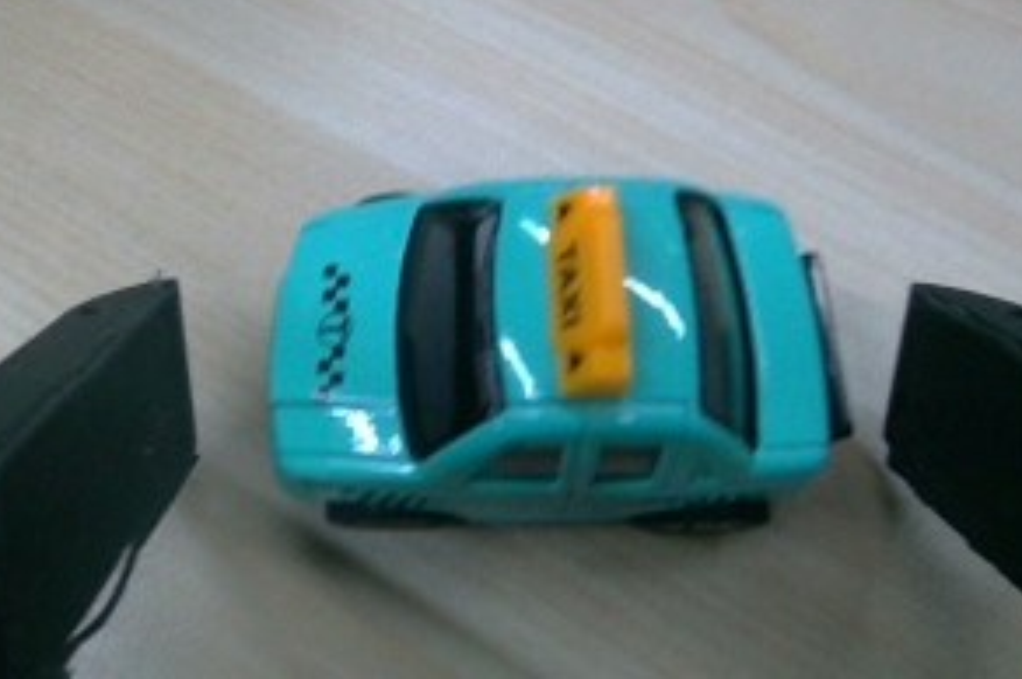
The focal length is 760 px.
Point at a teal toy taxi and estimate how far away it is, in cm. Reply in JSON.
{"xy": [554, 362], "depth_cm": 7.3}
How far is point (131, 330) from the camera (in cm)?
6.9
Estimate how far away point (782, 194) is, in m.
0.117
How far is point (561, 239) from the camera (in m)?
0.075
